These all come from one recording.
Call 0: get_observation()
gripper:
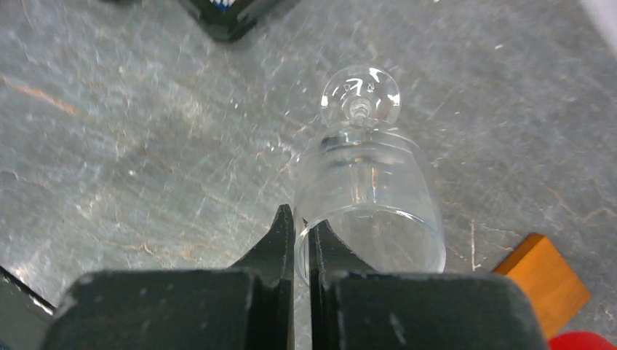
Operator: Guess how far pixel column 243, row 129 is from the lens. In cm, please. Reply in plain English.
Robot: The range from the camera to pixel column 243, row 129 is 34.8 cm.
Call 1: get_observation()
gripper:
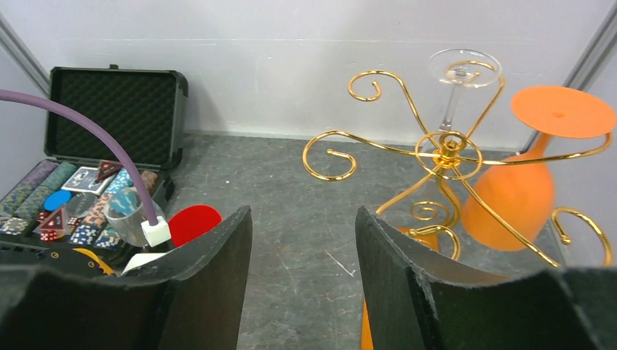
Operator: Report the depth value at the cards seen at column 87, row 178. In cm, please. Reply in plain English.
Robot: The depth of the cards seen at column 87, row 178 is 66.0 cm.
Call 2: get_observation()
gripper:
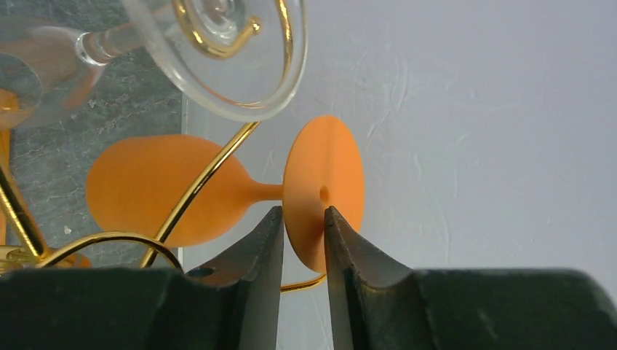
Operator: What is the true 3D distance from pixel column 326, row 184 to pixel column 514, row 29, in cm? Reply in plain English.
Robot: Taking depth into account, pixel column 326, row 184 and pixel column 514, row 29 are 29.3 cm apart.
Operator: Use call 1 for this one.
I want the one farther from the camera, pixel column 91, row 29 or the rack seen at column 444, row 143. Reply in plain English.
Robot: Between pixel column 91, row 29 and the rack seen at column 444, row 143, the more distant from the lens is pixel column 91, row 29.
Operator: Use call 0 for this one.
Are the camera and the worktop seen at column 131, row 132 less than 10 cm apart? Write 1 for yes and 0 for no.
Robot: 0
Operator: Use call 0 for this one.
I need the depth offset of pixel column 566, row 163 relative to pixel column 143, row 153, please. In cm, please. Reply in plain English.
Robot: The additional distance from the camera to pixel column 566, row 163, beyond pixel column 143, row 153, is 8.5 cm.
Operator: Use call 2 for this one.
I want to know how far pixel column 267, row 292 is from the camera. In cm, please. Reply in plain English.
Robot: The image puts pixel column 267, row 292 at a depth of 9.3 cm.
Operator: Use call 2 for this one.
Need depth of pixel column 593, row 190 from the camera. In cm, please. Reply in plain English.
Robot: The camera sees pixel column 593, row 190 at a depth of 27.8 cm.
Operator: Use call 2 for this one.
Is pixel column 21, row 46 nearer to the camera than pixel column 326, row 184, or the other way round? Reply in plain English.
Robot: Looking at pixel column 326, row 184 and pixel column 21, row 46, what sits nearer the lens is pixel column 326, row 184.
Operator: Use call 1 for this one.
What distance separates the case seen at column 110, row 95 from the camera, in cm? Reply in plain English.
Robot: The case seen at column 110, row 95 appears at a camera distance of 70.6 cm.
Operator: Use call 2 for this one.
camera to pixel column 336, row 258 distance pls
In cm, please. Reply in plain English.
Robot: Pixel column 336, row 258 appears at a camera distance of 9.5 cm.
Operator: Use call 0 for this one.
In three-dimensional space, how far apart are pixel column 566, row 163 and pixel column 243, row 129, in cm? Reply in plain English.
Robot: Pixel column 566, row 163 and pixel column 243, row 129 are 42.6 cm apart.
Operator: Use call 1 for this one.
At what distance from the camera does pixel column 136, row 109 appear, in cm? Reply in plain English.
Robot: The image puts pixel column 136, row 109 at a depth of 69.5 cm.
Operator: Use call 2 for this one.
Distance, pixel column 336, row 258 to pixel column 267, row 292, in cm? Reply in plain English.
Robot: Taking depth into account, pixel column 336, row 258 and pixel column 267, row 292 are 2.3 cm apart.
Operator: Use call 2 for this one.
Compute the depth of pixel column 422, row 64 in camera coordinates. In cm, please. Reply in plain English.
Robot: The z-distance from the camera to pixel column 422, row 64 is 35.1 cm.
